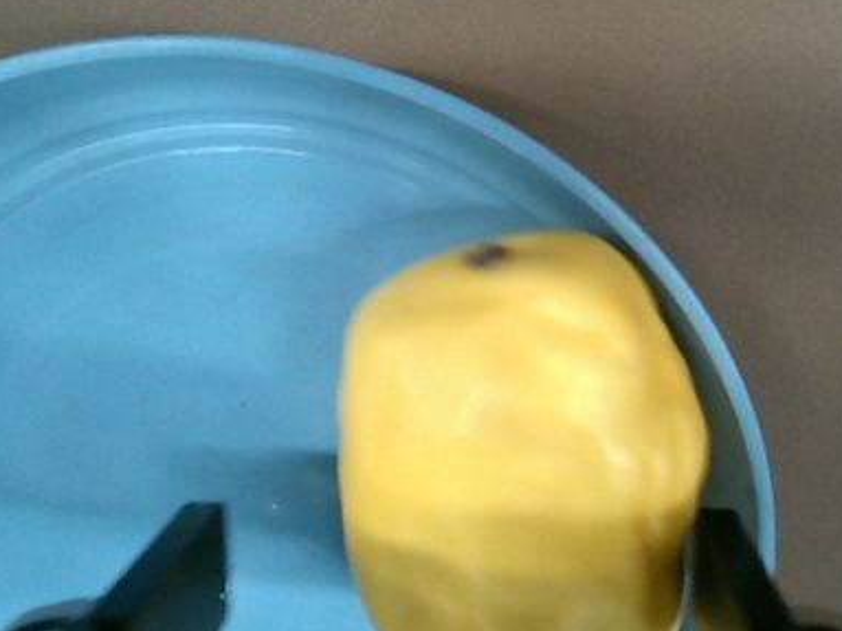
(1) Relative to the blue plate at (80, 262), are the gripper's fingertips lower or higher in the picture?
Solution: lower
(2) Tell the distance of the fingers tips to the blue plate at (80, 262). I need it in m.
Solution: 0.09 m
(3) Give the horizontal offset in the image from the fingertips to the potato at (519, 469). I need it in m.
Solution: right 0.01 m
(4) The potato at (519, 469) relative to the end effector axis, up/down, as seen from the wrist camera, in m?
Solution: up 0.03 m
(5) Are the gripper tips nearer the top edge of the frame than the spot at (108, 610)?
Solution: yes
